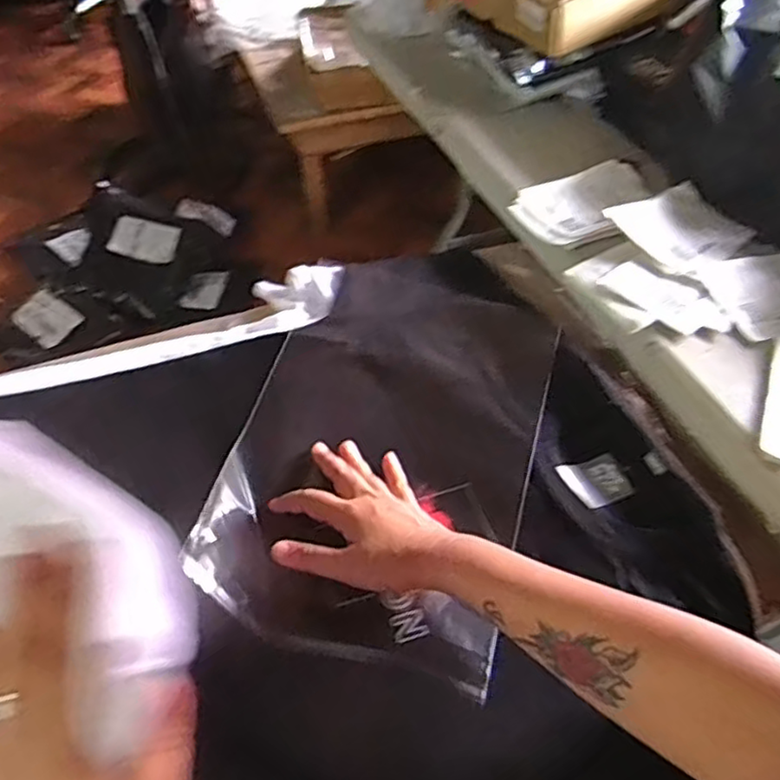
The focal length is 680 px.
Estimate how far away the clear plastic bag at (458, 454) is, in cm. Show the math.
Edges: (458, 294), (384, 663)
Actual size: about 34.1 cm
Apparent size = sqrt((458 - 384)^2 + (663 - 294)^2) = 376 px
Distance = focal length * actual size / apparent size = 680 * 34.1 / 376 = 61.7 cm
